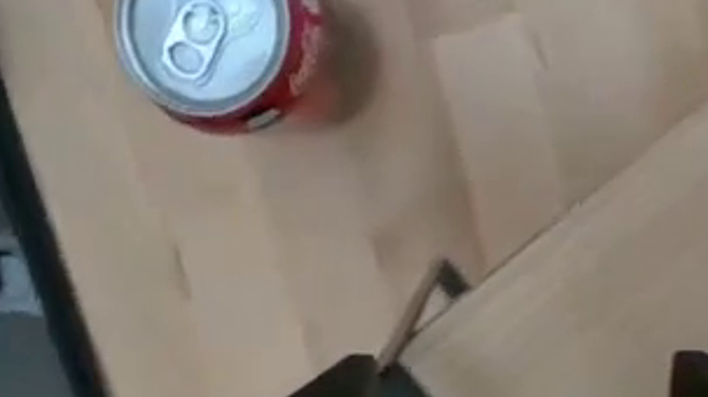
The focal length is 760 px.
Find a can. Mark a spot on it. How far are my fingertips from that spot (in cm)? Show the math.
Where the fingertips would meet: pixel (533, 379), depth ≈ 10.9 cm
Can: pixel (220, 26), depth ≈ 22.3 cm
Ahead = object depth − fingertip depth = 22.3 − 10.9 = 11.4 cm
Right of the fingertips ≈ -8.1 cm
Down from the fingertips ≈ -8.5 cm
Straight-line distance = √(ahead² + right² + down²) = √(11.4² + (-8.1)² + (-8.5)²) = 16.4 cm
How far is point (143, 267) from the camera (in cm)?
36.6
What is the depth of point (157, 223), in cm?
36.2
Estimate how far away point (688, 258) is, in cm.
20.0
